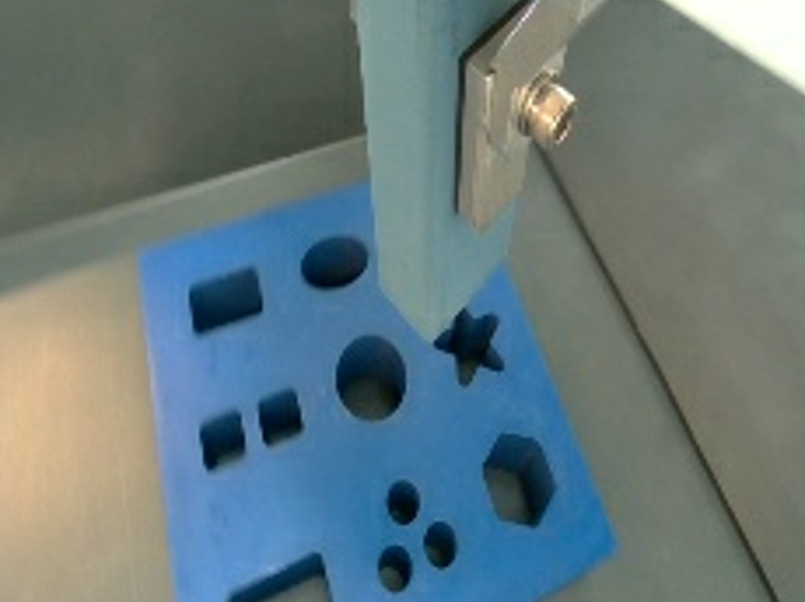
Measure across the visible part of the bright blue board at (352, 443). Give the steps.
Actual size: about 22.7 cm
Edges: (166, 502), (550, 382)
Size in pixels = sqrt((550 - 166)^2 + (502 - 382)^2) = 402 px
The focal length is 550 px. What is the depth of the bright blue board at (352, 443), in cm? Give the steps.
Distance = focal length * actual size / size in pixels = 550 * 22.7 / 402 = 31.1 cm
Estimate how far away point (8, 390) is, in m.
0.351
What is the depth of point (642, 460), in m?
0.382
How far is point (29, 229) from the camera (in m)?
0.396
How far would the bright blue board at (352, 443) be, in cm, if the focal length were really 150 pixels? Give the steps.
Distance = focal length * actual size / size in pixels = 150 * 22.7 / 402 = 8.5 cm
